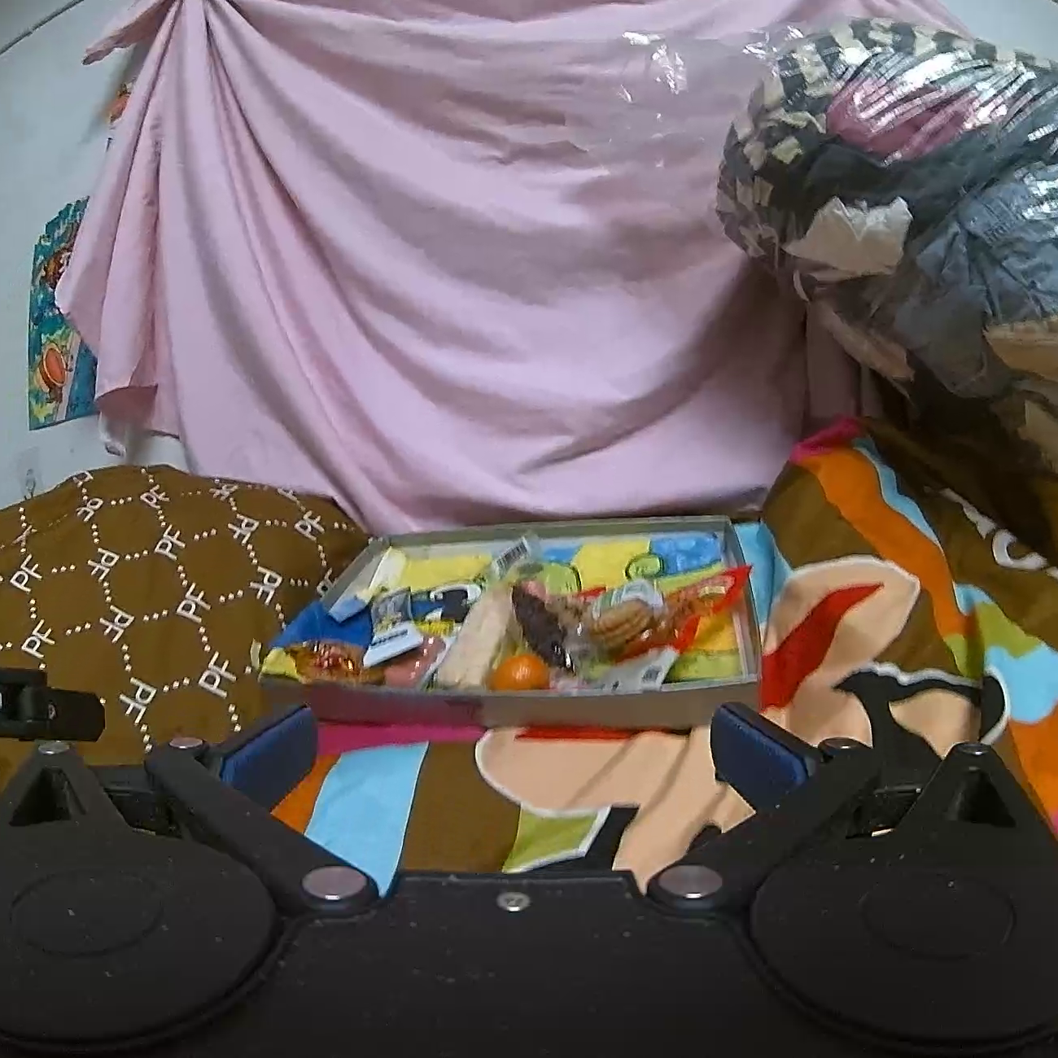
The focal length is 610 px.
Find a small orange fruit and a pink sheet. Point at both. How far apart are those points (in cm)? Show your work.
Small orange fruit: pixel (519, 673), depth ~ 37.6 cm
Pink sheet: pixel (466, 286), depth ~ 63.7 cm
Gap in the image plane ~ 38.5 cm
Depth gap = 63.7 - 37.6 = 26.1 cm
Straight-line distance = sqrt(gap in the image plane**2 + depth gap**2) = sqrt(38.5**2 + 26.1**2) = 46.5 cm
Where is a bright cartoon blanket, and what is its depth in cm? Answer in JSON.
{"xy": [913, 652], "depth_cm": 30.5}
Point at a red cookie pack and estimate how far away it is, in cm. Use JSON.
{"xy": [657, 618], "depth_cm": 40.2}
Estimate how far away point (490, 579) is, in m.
0.580
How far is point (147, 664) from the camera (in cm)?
42.5
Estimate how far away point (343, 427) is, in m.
0.642
